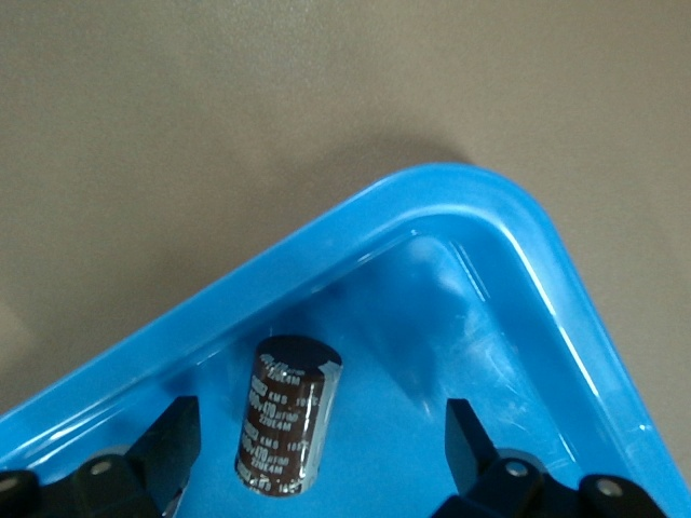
[request] From where the camera is, is pixel (134, 490) the more distant one compared to pixel (495, 400)?
[reply] No.
